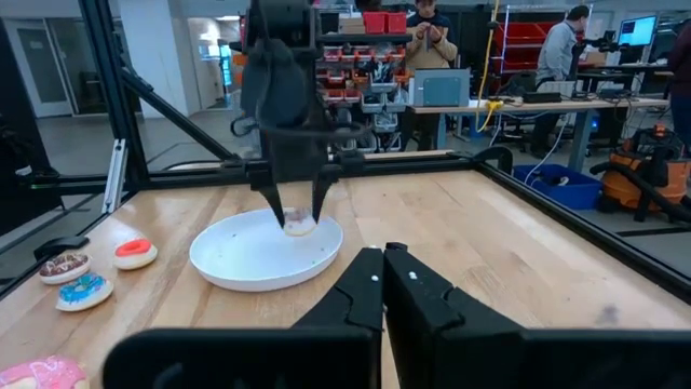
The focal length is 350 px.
> Which is closer, the plate at (248, 258) or the pink donut at (54, 373), to the gripper fingertips?
Go with the pink donut.
